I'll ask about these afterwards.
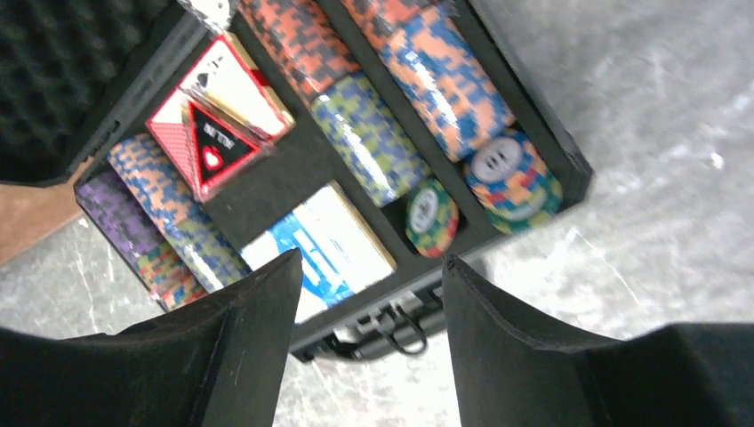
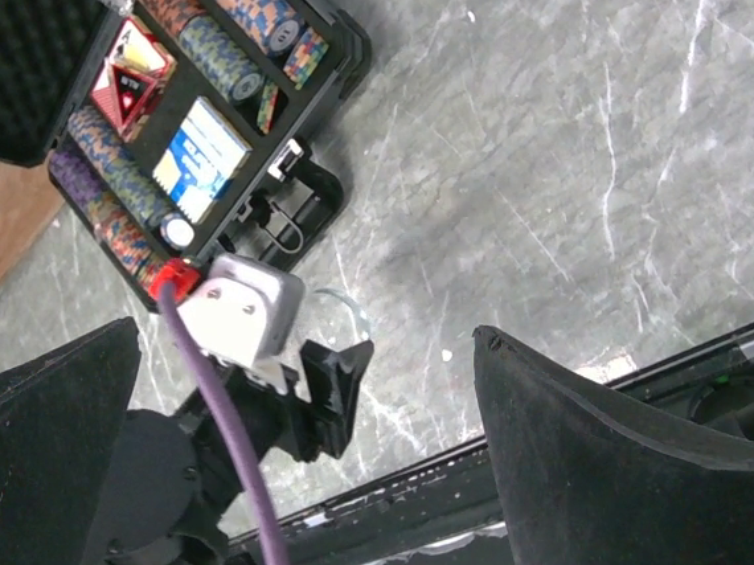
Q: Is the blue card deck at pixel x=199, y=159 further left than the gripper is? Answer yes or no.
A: Yes
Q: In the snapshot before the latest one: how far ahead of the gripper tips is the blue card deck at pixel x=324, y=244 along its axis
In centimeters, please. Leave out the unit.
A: 5.9
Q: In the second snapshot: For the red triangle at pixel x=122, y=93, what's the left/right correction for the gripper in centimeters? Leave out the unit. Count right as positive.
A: -17.5
